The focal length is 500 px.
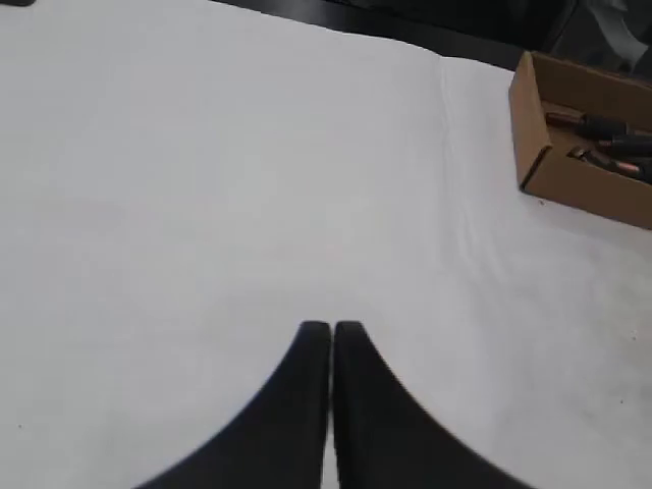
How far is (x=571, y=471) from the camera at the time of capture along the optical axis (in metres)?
0.226

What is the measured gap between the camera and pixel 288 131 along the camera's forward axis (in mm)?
366

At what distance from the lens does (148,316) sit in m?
0.239

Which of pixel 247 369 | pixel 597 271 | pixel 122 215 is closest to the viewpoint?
pixel 247 369

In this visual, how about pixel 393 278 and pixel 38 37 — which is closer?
pixel 393 278

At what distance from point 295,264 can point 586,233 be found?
0.207m

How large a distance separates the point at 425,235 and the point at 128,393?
0.189 metres

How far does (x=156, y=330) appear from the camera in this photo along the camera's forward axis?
23.5cm

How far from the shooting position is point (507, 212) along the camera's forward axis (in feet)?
1.146

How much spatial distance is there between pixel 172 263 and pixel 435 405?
0.488ft

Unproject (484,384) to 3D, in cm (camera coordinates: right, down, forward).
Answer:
(7.7, 8.0, 24.9)

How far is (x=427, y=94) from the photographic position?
0.445 meters

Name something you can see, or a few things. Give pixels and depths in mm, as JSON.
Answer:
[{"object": "box", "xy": [555, 178], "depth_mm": 353}]

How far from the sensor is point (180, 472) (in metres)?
0.061

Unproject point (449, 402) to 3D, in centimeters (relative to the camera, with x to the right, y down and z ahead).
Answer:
(5.8, 8.5, 23.8)

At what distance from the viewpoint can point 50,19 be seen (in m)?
0.411

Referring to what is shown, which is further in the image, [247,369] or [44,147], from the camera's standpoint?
[44,147]

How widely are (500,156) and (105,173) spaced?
28.6 centimetres
